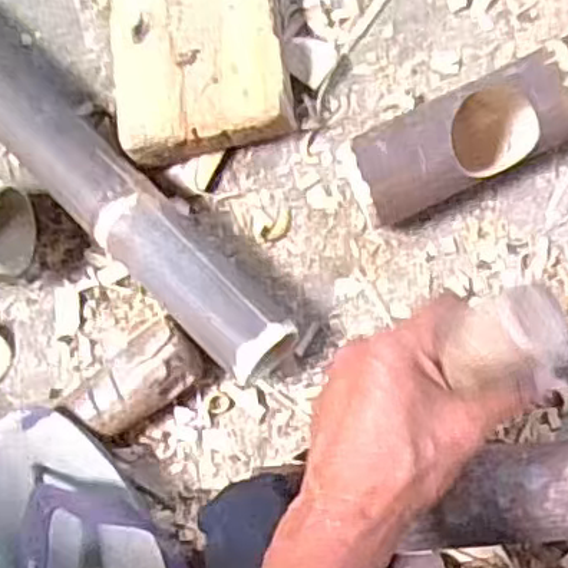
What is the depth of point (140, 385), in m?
0.534
